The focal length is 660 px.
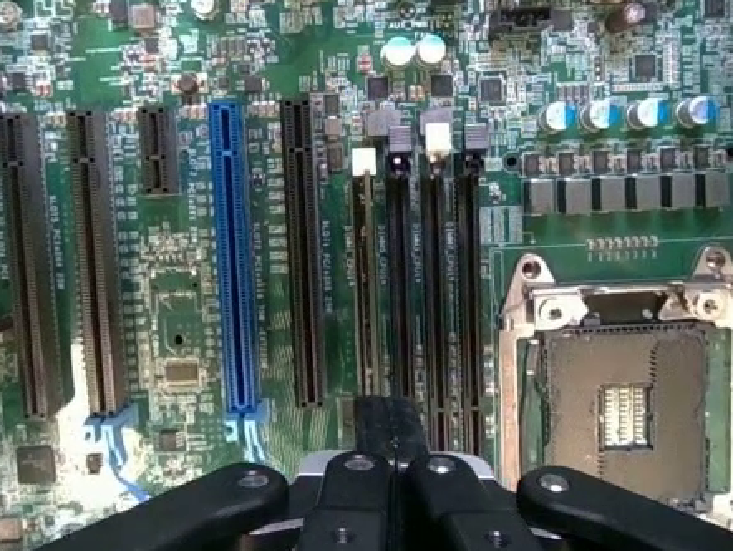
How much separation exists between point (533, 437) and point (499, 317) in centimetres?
3.9

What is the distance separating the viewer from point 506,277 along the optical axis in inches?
7.93

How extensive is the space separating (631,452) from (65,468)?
0.177m

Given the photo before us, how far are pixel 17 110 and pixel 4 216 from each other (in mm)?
32

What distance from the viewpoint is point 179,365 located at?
0.201 m

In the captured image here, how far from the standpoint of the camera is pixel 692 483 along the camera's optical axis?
0.696 ft

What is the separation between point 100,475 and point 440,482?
136mm

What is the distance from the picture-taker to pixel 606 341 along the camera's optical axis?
0.669 ft

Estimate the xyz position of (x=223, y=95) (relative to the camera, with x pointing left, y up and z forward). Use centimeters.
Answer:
(4.3, 5.4, 19.0)

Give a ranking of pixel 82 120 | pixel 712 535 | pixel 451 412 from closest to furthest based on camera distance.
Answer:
pixel 712 535, pixel 82 120, pixel 451 412

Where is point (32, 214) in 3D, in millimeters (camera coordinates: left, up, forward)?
(99, 18, 188)

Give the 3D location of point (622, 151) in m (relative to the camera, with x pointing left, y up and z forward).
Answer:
(-0.077, 0.037, 0.198)

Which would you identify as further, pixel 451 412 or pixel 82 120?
pixel 451 412

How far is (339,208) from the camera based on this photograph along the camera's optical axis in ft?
0.643

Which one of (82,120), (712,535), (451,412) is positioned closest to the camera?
(712,535)

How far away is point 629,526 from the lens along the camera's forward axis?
97 millimetres

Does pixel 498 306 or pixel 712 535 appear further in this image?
pixel 498 306

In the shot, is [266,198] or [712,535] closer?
[712,535]

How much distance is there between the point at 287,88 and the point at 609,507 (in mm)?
140

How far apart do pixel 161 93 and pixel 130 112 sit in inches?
0.43

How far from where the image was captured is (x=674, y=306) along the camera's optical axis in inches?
7.99

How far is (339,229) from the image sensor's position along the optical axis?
0.647ft

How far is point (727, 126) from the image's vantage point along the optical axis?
0.651 feet
